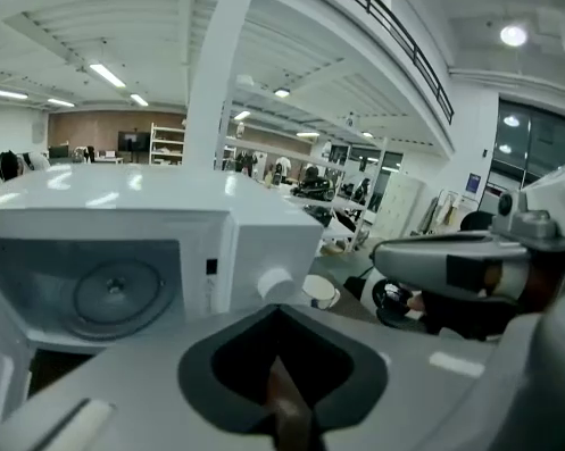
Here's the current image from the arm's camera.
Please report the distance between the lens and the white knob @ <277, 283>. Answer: From the lens, the white knob @ <277, 283> is about 6.1 in away.
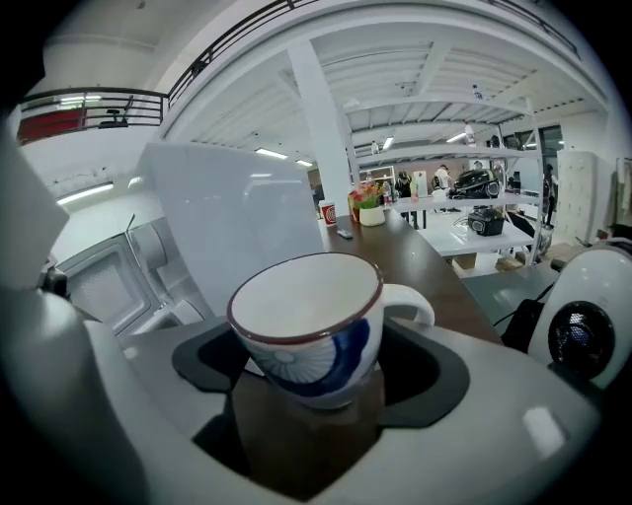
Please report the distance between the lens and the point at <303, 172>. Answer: From the lens, the point at <303, 172> is about 11.2 in away.
